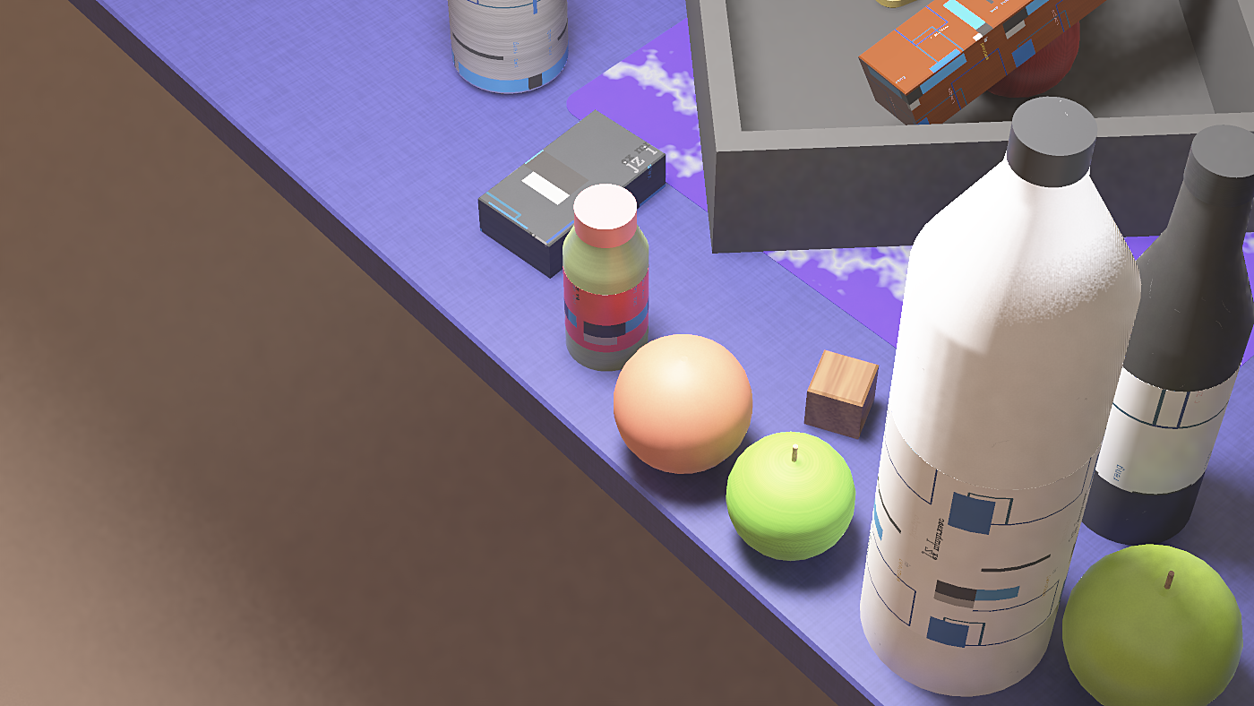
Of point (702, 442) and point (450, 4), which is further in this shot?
point (450, 4)

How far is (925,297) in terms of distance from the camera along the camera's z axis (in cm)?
83.0

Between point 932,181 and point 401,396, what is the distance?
1.089 meters

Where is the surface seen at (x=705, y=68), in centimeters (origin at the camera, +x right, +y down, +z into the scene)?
(4.1, -14.9, 115.9)

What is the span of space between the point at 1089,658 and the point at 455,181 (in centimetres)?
44.4

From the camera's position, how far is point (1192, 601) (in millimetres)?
941

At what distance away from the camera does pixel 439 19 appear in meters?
1.285

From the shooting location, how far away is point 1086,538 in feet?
3.438

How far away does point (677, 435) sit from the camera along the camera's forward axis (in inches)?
40.46

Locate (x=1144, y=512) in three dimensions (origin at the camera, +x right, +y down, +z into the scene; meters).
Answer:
(0.239, 0.074, 1.024)

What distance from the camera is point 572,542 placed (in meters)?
2.035

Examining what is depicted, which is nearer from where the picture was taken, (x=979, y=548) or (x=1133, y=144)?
(x=979, y=548)

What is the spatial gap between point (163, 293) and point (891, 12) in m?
1.142

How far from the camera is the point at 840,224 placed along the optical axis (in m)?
1.153

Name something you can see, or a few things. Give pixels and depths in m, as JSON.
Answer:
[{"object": "bottle", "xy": [605, 279], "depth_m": 1.062}, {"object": "box", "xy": [555, 181], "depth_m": 1.164}]

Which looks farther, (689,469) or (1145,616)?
(689,469)

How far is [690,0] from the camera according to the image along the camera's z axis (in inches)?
49.38

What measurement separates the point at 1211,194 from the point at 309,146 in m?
0.527
